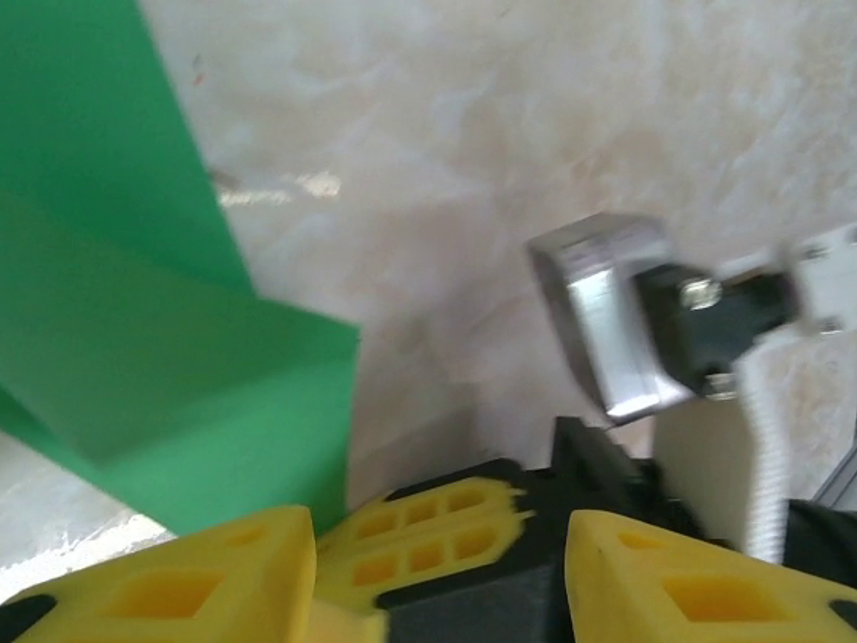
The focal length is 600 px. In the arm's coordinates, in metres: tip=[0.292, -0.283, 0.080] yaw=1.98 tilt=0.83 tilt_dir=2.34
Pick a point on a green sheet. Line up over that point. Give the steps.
Green sheet: pixel (118, 346)
Going straight down, the gripper lands at: (257, 435)
Offset right in the picture ≈ -0.026 m
Offset up in the picture ≈ 0.025 m
Picture right, in the arm's axes = (cos(yaw), sin(yaw)) = (cos(1.98), sin(1.98)) = (-0.398, 0.917)
Picture up, in the arm's axes = (-sin(yaw), cos(yaw)) = (-0.917, -0.398)
Move = offset right × picture right + offset up × picture up = -0.026 × (-0.398, 0.917) + 0.025 × (-0.917, -0.398) = (-0.013, -0.034) m
Goal = tip + move = (0.292, -0.283) + (-0.013, -0.034) = (0.279, -0.317) m
Distance to move = √((-0.013)² + (-0.034)²) = 0.036 m
Lined up before moving (within 0.02 m)? 0.036 ≥ 0.02, so no
